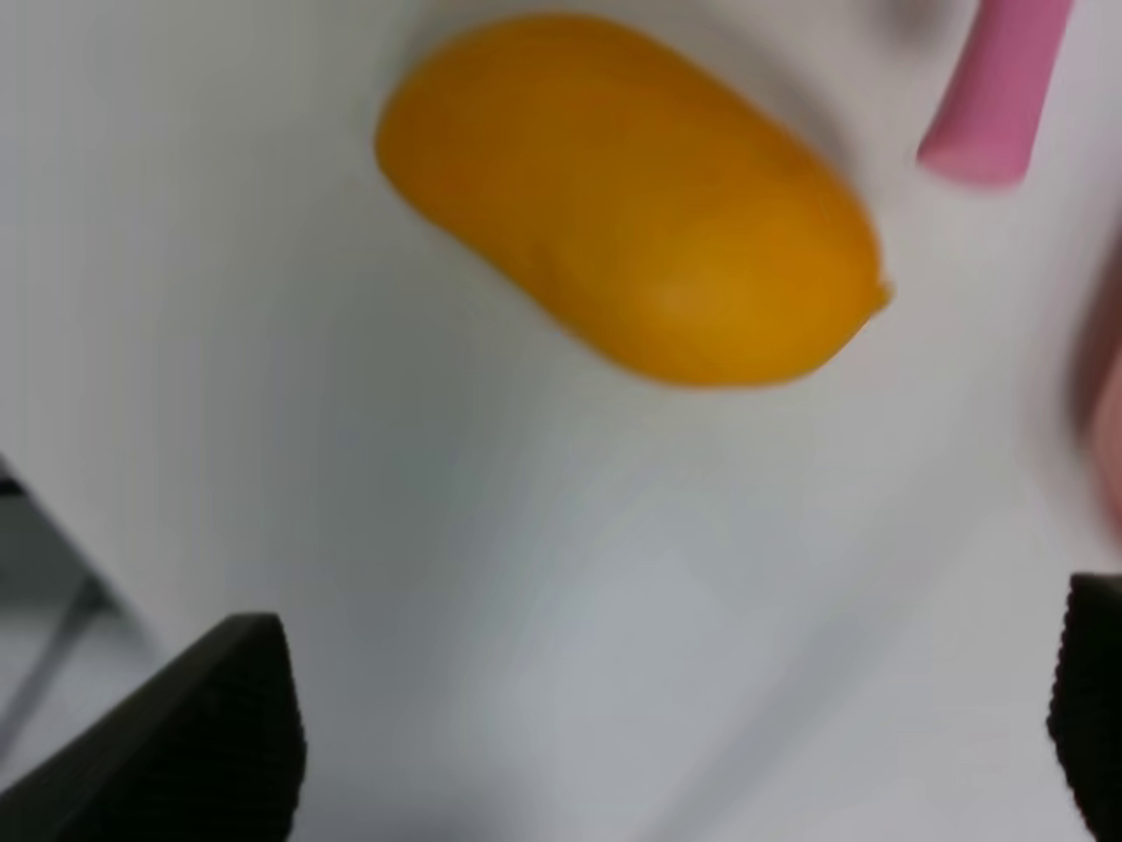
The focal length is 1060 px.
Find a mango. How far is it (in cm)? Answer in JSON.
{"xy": [632, 200], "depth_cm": 24.9}
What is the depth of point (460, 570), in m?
0.31
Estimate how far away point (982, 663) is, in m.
0.34
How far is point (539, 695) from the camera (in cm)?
32.7
